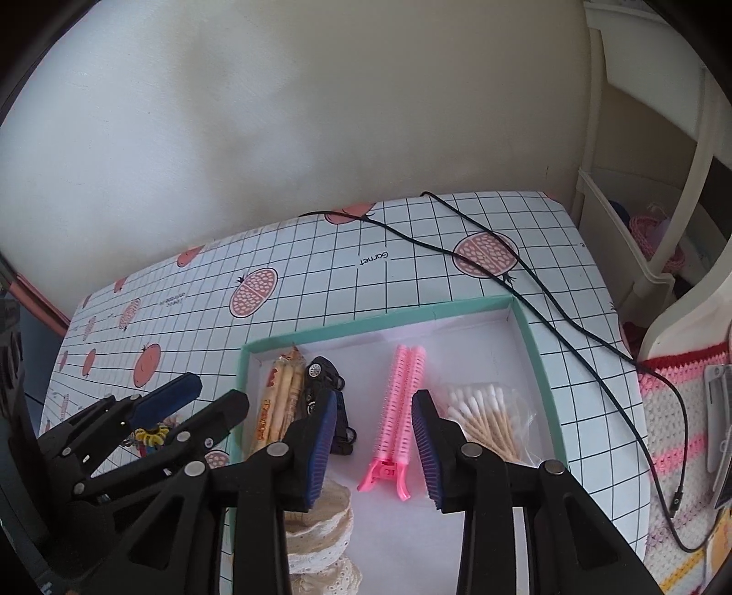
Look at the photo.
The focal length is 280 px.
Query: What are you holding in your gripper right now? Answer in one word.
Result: Nothing
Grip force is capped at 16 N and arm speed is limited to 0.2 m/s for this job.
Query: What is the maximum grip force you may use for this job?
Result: 16 N
Query: Tell me the distance from the viewpoint to the box at (540,366). (Unit: cm)
Result: 16.1 cm.
Query: Roughly how far is point (332,134) from point (464,327) in the actual scene, in cm?
Result: It's about 31.1 cm.
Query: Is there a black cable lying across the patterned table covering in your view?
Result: Yes, a black cable runs across the table covering.
Query: What's the length of the vector from point (427,200) to the box at (540,366), in cm?
Result: About 23.9 cm, straight-line.
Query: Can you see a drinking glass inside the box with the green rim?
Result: No, no drinking glass there.
